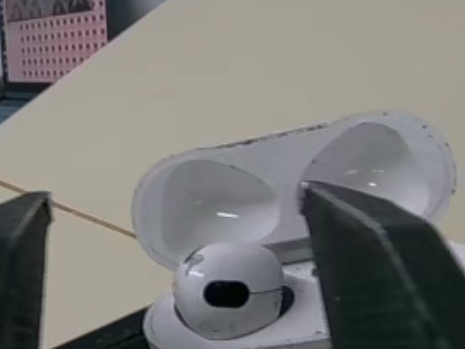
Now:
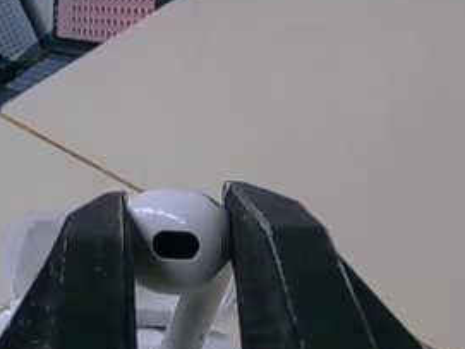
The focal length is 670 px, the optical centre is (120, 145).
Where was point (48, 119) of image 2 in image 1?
[7, 166]
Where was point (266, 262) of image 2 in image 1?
on the gripper
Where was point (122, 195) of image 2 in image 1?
moved
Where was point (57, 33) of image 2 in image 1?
[7, 78]
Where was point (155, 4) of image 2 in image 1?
[107, 36]
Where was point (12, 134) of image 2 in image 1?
out of view
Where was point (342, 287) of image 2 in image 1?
on the gripper
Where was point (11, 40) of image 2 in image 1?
out of view
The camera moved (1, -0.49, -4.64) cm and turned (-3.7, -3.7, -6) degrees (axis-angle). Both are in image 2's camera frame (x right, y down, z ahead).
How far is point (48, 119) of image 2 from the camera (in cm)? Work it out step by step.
Match in image 1: (7, 166)
Lens distortion: small
Corrected for the turn = (7, 166) rotated by (3.7, 3.7, 6) degrees = (52, 113)
Parallax in y = 113 − 119 = -6 px, too small to triangulate
Estimated depth ≈ 66.0 cm
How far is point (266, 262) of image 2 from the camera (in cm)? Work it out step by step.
Match in image 1: it moves with the camera, so can't triangulate
Estimated depth ≈ 7.7 cm
